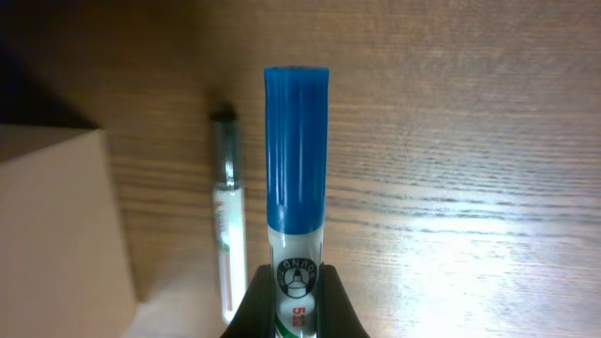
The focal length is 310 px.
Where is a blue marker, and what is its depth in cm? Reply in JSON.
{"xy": [295, 84], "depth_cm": 6.5}
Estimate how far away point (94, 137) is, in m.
0.163
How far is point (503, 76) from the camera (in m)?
0.138
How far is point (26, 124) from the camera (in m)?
0.171
